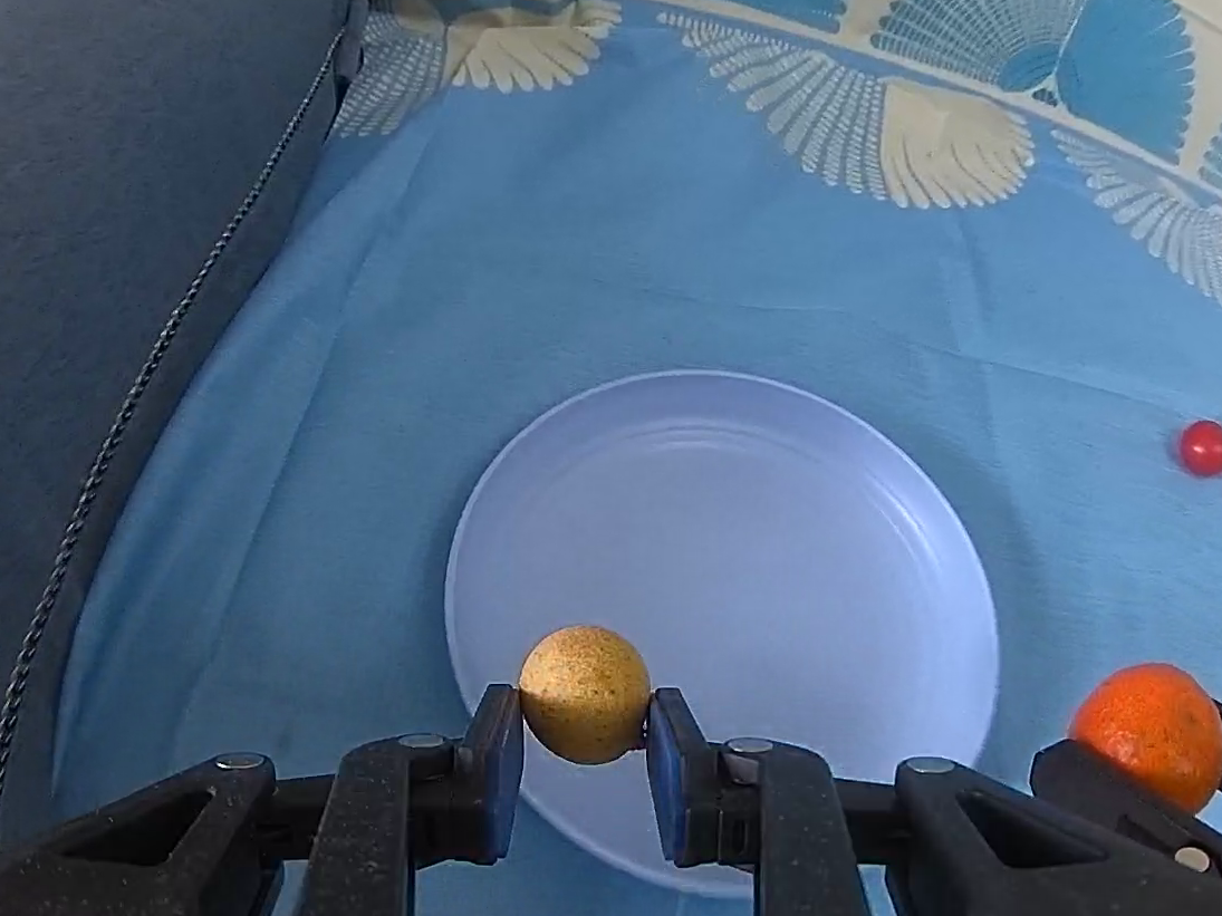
Input: Dragging the orange at (1147, 719) to the left in the image: toward the centre or away from the centre? Answer in JSON.
Output: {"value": "toward the centre"}
Input: If the small yellow-brown round fruit at (584, 678) tows the orange at (1147, 719) behind it, which way is the pair heading in the image, right or left? Answer in JSON.
Output: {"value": "left"}
